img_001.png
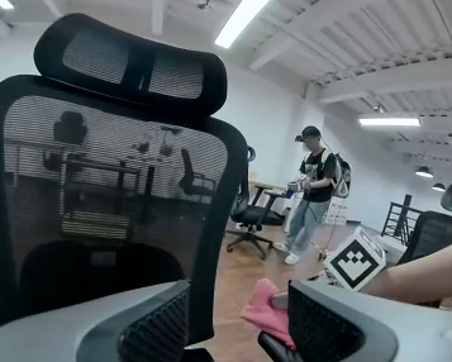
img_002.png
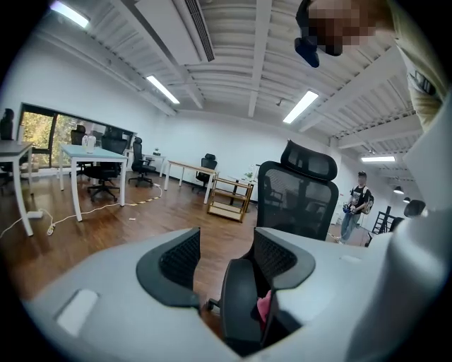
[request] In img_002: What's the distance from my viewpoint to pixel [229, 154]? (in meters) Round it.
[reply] 3.3 metres
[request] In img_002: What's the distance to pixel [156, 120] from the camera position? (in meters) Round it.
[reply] 3.5 metres
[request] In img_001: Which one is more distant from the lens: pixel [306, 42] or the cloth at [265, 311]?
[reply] Pixel [306, 42]
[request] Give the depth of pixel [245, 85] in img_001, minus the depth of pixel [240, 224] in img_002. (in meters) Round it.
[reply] 1.4 metres
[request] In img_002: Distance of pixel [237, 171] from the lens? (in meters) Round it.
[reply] 3.4 metres
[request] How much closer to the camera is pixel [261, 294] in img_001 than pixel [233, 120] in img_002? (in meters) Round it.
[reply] 2.9 metres
